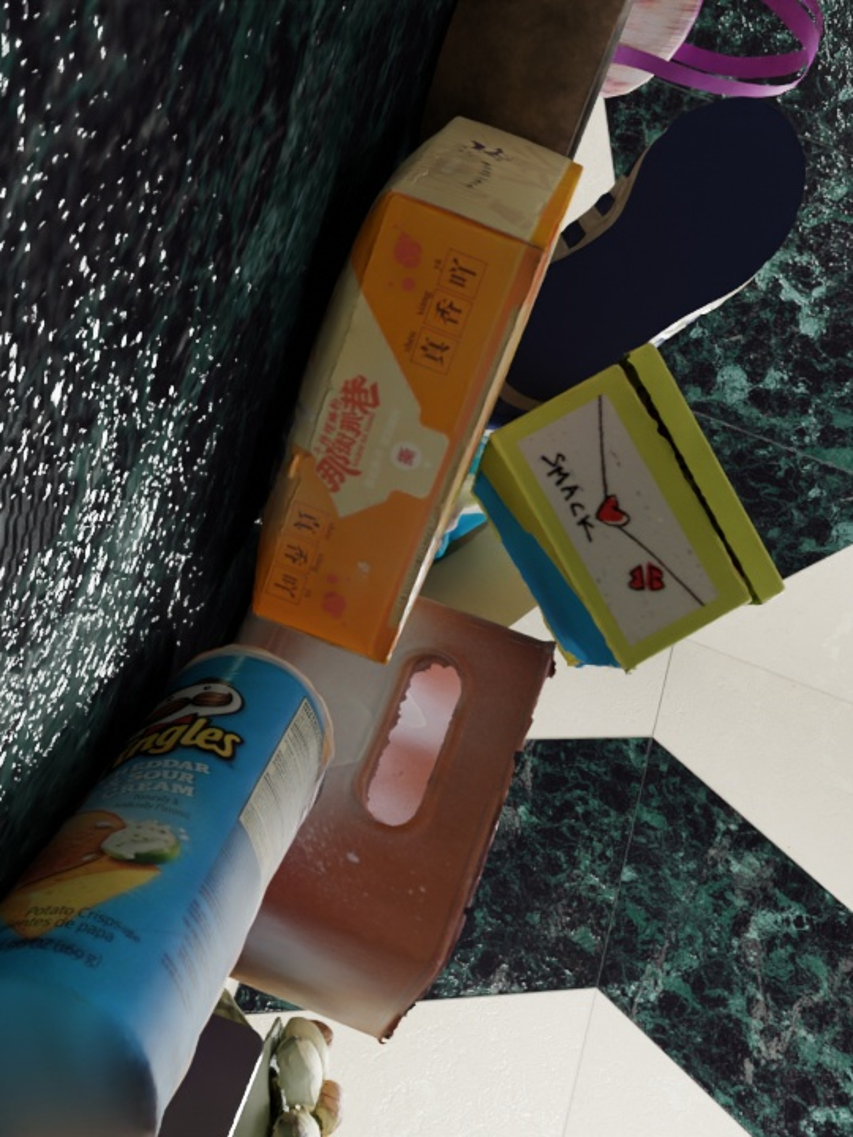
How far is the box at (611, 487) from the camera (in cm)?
69.3
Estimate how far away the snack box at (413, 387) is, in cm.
62.2
